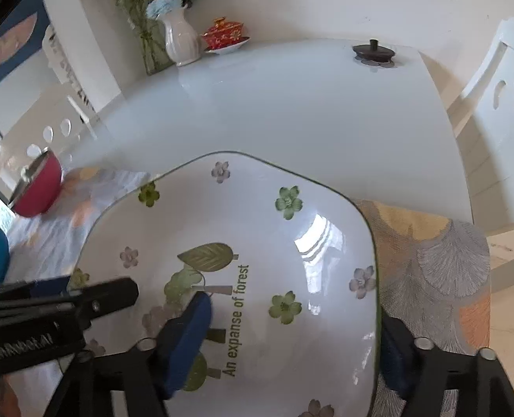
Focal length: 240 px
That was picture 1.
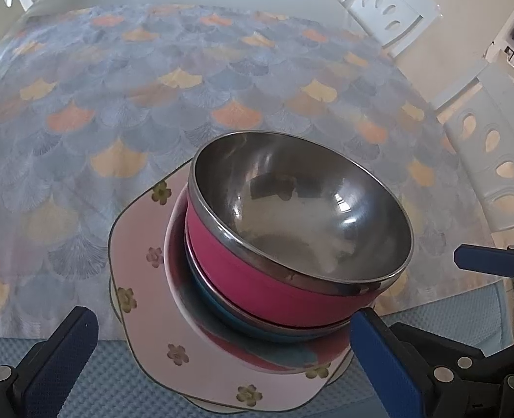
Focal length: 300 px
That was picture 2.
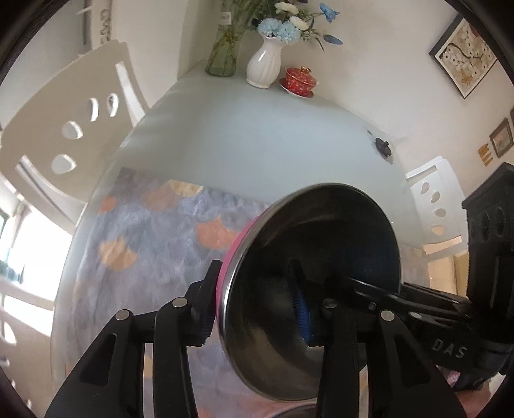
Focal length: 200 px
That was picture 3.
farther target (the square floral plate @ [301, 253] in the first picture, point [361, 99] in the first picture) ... point [361, 99] in the first picture
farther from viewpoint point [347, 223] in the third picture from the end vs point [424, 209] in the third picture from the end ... point [424, 209] in the third picture from the end
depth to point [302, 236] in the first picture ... 0.116 m
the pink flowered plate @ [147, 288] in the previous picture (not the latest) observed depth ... 0.183 m
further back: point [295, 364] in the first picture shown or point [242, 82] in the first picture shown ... point [242, 82] in the first picture shown
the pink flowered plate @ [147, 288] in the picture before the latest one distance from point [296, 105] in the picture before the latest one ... 0.291 m
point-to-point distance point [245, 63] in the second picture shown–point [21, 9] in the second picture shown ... 0.641 m
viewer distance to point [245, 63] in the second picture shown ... 0.392 m
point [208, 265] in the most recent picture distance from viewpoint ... 0.240 m
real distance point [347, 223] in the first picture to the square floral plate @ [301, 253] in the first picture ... 0.029 m
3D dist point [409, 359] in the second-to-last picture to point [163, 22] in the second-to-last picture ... 0.525 m
